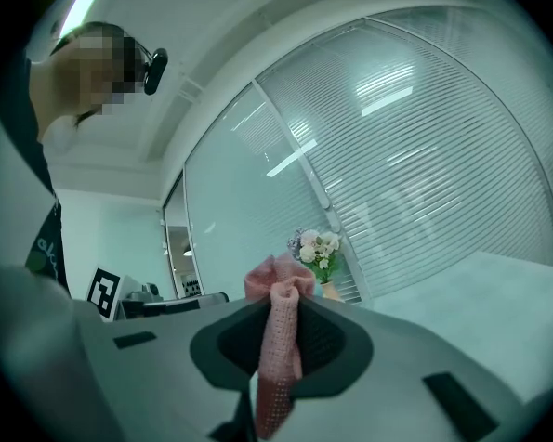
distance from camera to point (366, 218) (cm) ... 44.6
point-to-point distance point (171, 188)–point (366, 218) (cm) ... 212.5
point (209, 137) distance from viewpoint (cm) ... 112.8
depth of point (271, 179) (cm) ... 69.3
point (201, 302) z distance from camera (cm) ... 14.7
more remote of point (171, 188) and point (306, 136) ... point (171, 188)
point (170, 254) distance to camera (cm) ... 166.7
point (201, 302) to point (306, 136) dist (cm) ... 71.4
